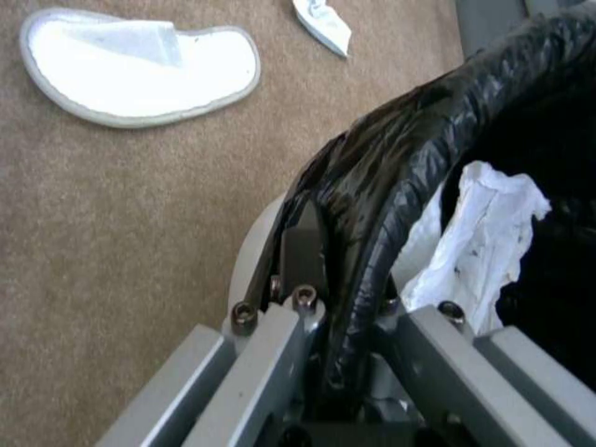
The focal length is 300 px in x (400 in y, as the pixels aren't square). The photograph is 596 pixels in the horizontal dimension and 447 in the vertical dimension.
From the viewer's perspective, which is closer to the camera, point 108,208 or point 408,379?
point 408,379

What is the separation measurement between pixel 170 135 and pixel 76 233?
0.428 ft

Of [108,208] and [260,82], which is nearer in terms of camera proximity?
[108,208]

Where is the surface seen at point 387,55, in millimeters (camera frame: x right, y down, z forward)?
(211, -291, 699)

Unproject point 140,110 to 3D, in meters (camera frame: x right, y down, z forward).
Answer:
(-0.174, -0.094, 0.334)

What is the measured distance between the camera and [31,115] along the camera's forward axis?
29.2 centimetres

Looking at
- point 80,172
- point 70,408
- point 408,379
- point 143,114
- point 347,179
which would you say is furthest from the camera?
point 143,114

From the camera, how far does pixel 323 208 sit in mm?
128

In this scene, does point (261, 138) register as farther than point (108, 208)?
Yes

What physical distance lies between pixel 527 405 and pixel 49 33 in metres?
0.401

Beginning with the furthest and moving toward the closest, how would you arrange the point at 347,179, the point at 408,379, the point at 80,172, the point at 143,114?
the point at 143,114
the point at 80,172
the point at 347,179
the point at 408,379

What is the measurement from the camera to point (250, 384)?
0.069 meters

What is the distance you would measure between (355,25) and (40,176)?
60.1 cm

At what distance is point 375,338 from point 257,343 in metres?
0.040

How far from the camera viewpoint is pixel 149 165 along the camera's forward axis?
344mm

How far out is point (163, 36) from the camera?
0.336 meters

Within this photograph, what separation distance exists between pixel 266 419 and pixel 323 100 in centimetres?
50.9

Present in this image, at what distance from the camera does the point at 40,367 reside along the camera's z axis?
25.2cm

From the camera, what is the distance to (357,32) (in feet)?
2.146

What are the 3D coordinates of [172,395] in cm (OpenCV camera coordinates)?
(-2.8, 2.9, 6.8)

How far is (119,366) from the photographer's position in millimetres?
284

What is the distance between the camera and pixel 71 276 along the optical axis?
10.97 inches

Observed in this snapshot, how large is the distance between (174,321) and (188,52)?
0.808 feet
